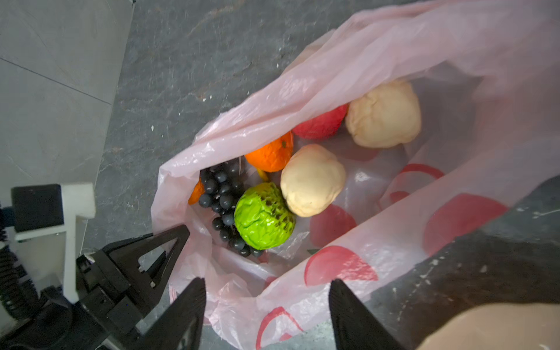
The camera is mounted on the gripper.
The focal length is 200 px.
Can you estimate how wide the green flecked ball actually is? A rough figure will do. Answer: 6 cm.
